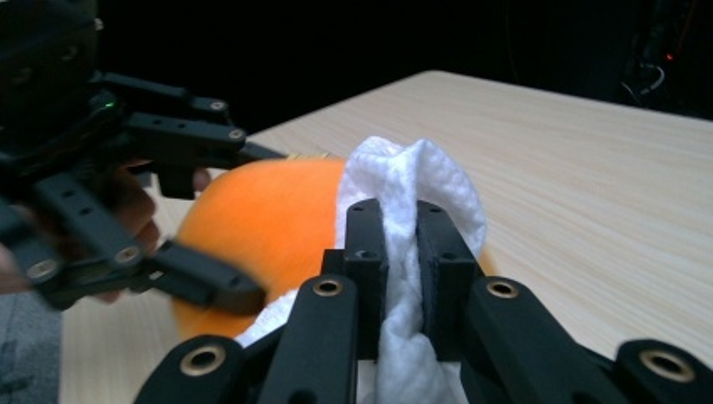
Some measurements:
Camera-to-point at <64, 74> range?
(A) 208 millimeters
(B) 100 millimeters
(C) 301 millimeters
(D) 144 millimeters
Answer: (D)
Quick check: how far is the point at <680, 58> from the point at <152, 86>?
(A) 3219 millimeters
(B) 2028 millimeters
(C) 1277 millimeters
Answer: (B)
If I'm looking through this camera, how far away is the point at <587, 191>?
(A) 314 millimeters
(B) 565 millimeters
Answer: (A)
How far into the scene is the point at <580, 186>, counting from the camera?
(A) 227 millimeters
(B) 160 millimeters
(C) 322 millimeters
Answer: (C)
Of the point at <330, 261> and the point at <308, 236>, which lies nearer to the camera?
(A) the point at <308, 236>
(B) the point at <330, 261>
Answer: (B)
dist the point at <580, 186> to the point at <330, 261>?
(A) 315 millimeters
(B) 161 millimeters
(C) 616 millimeters
Answer: (A)
Give an estimate of the distance between the point at <308, 236> and the point at <587, 191>.
(A) 146 millimeters
(B) 292 millimeters
Answer: (B)
How far off is the point at <152, 86> from whoever took this picture?
(A) 427 millimeters
(B) 172 millimeters
(C) 271 millimeters
Answer: (B)
